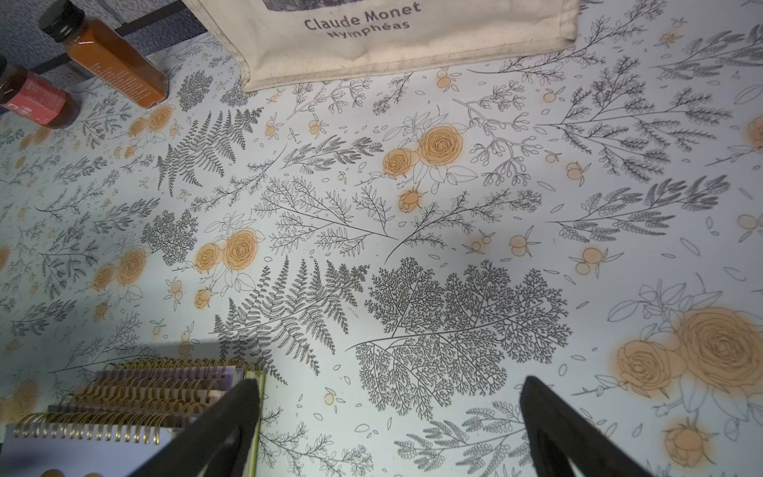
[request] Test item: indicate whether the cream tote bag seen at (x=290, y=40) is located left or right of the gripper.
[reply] Left
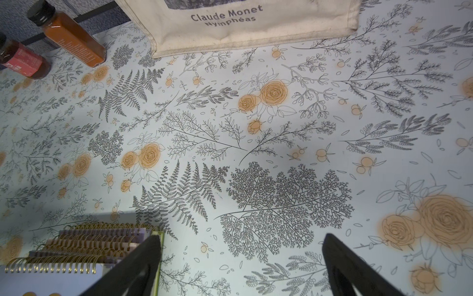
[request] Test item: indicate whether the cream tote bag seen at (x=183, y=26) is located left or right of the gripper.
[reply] Left
